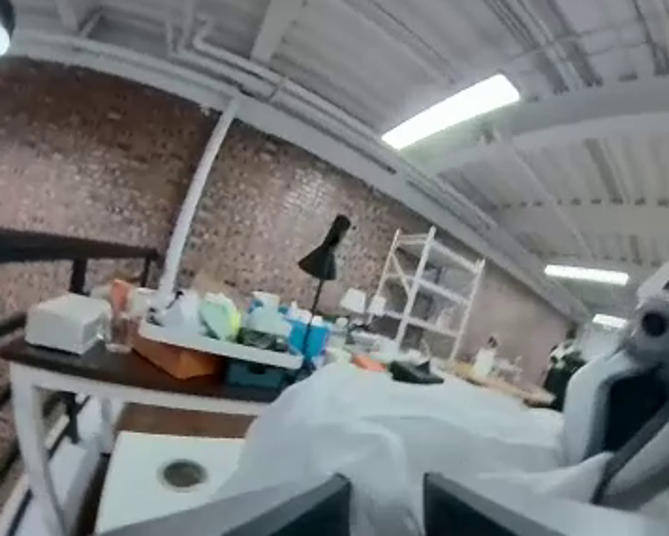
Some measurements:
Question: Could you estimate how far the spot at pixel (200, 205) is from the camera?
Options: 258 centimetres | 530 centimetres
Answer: 258 centimetres

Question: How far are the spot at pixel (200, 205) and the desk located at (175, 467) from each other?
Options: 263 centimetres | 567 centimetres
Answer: 263 centimetres

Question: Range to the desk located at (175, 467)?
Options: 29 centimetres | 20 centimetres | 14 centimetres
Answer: 29 centimetres

